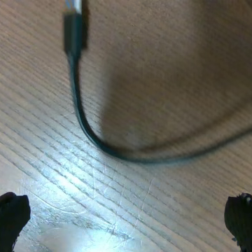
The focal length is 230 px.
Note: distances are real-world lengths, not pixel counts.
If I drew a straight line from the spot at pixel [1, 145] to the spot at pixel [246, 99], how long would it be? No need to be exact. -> 190 mm.
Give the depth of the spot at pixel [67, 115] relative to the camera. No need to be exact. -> 173 mm.
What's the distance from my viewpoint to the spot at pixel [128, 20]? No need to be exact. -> 163 mm.
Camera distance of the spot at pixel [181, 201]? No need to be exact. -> 176 mm.
